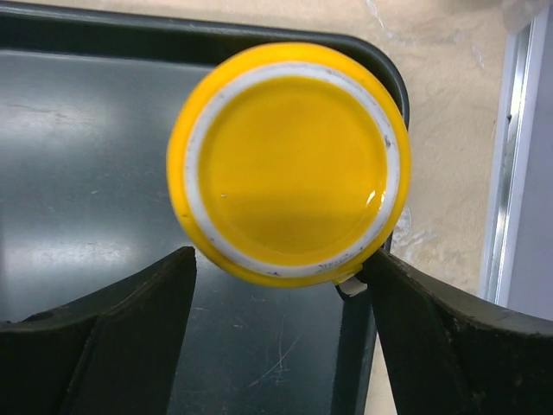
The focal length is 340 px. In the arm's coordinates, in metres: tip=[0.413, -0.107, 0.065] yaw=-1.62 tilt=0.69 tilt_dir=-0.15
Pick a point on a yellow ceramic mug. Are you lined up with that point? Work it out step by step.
Yellow ceramic mug: at (289, 160)
Spot straight below the gripper: (280, 253)
Gap right in the picture ≈ 0.001 m
Gap up in the picture ≈ 0.041 m
Picture right, in the arm's axes = (cos(yaw), sin(yaw)) = (cos(-1.62), sin(-1.62)) = (-0.049, -0.999)
Picture up, in the arm's axes = (-sin(yaw), cos(yaw)) = (0.999, -0.049)
Move = gap right * picture right + gap up * picture up = 0.001 * (-0.049, -0.999) + 0.041 * (0.999, -0.049) = (0.041, -0.003) m
Target = tip + move = (0.413, -0.107) + (0.041, -0.003) = (0.454, -0.110) m
Length of the move = sqrt(0.041^2 + (-0.003)^2) = 0.041 m
Lined up (within 0.02 m)? 0.041 >= 0.02, so no
